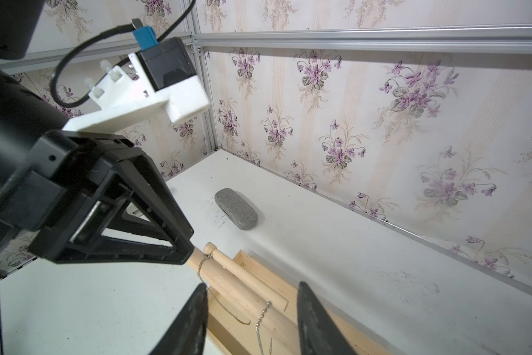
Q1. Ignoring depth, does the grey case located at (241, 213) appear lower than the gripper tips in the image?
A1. no

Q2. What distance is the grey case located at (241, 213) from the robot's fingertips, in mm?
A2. 442 millimetres

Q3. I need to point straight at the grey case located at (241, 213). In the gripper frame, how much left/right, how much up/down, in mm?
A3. left by 21 millimetres, down by 230 millimetres

